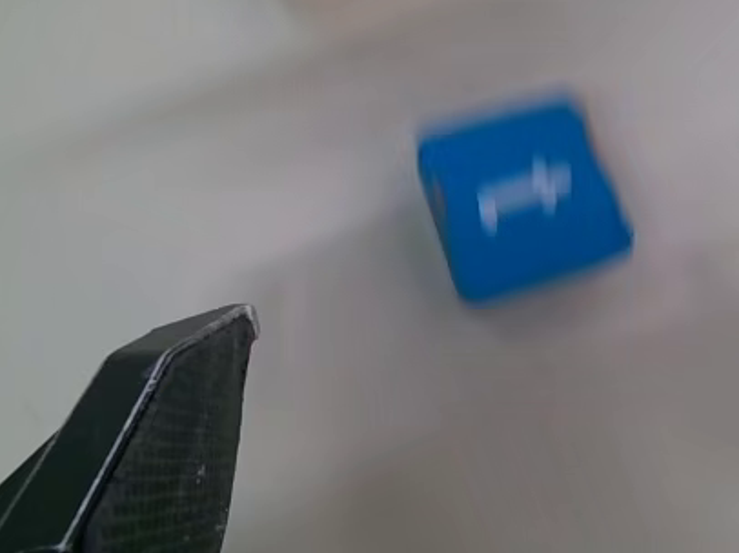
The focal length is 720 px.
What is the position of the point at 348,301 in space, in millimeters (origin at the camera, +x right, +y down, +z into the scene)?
(-3, 4, 118)

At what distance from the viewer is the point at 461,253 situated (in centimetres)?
11.2

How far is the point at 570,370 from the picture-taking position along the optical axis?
111mm

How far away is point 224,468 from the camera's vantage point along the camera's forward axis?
0.088 meters

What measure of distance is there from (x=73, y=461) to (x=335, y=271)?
0.060 metres

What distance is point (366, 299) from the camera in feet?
0.386

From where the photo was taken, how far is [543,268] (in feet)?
0.361

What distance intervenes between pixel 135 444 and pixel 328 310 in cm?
5.2

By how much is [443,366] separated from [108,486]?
0.197 feet

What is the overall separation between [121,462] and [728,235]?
98mm

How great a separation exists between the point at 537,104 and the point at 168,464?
83 millimetres

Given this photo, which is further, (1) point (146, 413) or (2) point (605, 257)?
(2) point (605, 257)

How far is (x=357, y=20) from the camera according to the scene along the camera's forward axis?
0.432 feet

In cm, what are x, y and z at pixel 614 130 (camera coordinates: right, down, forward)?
(4.3, -2.6, 12.2)

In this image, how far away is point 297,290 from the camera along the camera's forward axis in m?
0.118

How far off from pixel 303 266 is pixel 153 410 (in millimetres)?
51

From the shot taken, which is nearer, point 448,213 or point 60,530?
point 60,530

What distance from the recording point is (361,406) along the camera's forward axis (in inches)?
4.32

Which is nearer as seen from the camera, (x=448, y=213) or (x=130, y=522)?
(x=130, y=522)

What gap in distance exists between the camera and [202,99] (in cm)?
13.0

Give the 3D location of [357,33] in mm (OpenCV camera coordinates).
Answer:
(-2, -44, 131)
